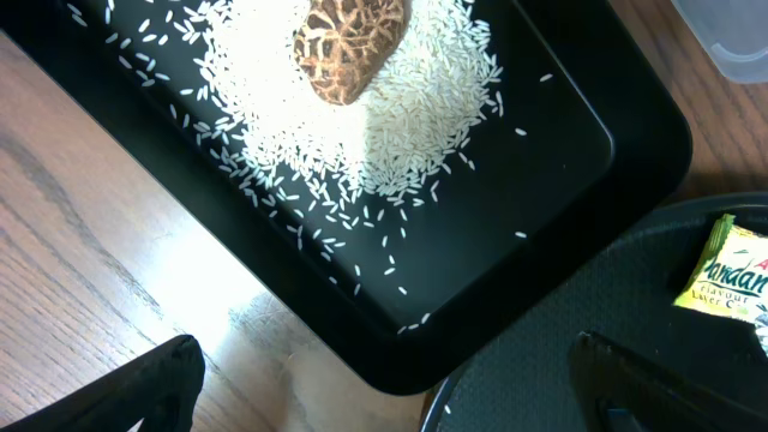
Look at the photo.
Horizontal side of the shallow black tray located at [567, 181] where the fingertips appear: left
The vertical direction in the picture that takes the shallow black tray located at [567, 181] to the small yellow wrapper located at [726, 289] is down.
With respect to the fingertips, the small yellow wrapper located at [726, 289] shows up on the right side of the frame.
